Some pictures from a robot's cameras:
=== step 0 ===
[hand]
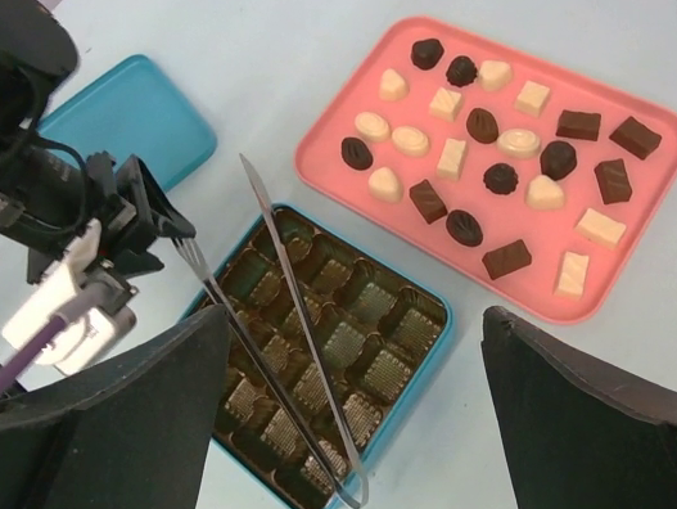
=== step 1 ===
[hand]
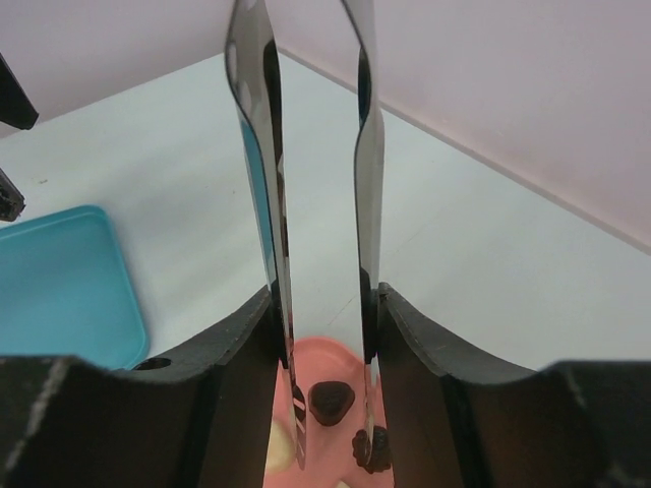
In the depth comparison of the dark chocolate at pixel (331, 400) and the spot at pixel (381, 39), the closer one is the dark chocolate at pixel (331, 400).
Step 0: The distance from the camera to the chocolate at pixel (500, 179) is 43.2cm.
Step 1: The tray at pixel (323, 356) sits 30.6cm from the camera.
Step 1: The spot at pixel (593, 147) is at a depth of 41.0cm.
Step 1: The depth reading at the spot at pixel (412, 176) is 44.9cm.
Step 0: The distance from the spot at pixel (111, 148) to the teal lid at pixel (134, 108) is 5.3cm.
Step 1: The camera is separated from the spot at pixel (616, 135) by 38.8cm.
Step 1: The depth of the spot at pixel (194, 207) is 40.1cm.
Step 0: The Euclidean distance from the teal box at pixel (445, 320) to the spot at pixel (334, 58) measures 31.4cm.
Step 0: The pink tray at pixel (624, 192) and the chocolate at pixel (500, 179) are 10.1cm apart.
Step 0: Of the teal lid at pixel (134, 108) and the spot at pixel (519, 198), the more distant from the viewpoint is the teal lid at pixel (134, 108).
